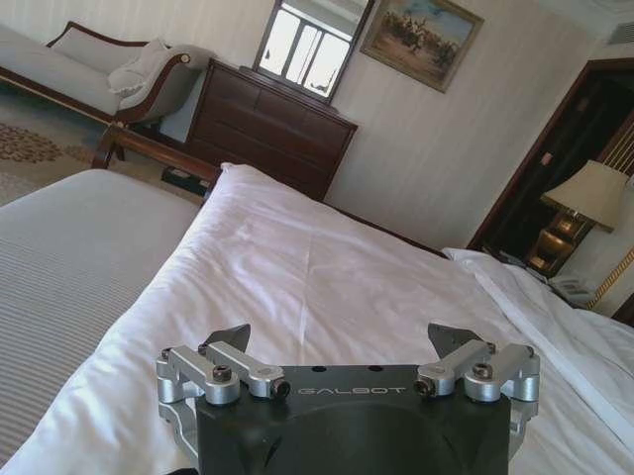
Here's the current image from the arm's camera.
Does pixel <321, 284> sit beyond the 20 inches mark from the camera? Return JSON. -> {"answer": true}
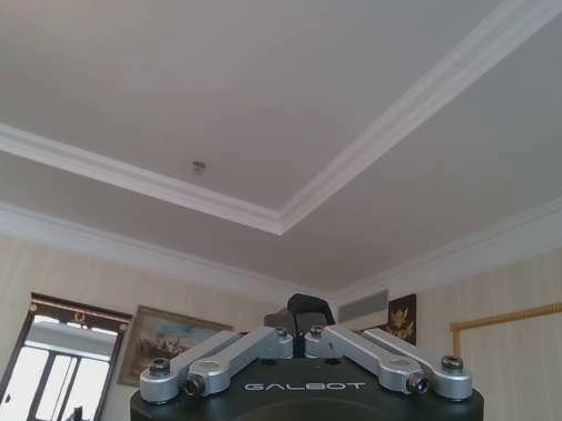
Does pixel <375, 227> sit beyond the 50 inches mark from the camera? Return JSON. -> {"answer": true}
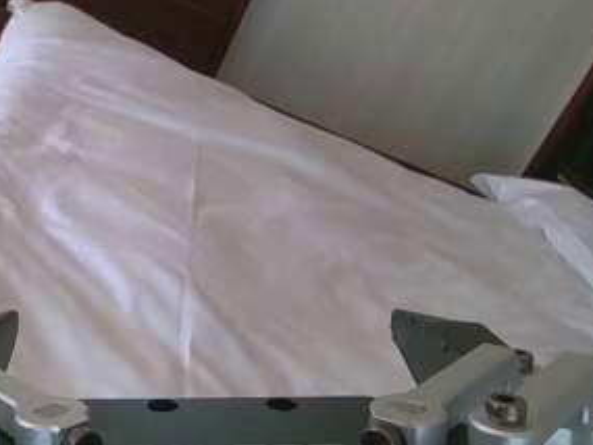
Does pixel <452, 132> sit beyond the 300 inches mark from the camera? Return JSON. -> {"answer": false}
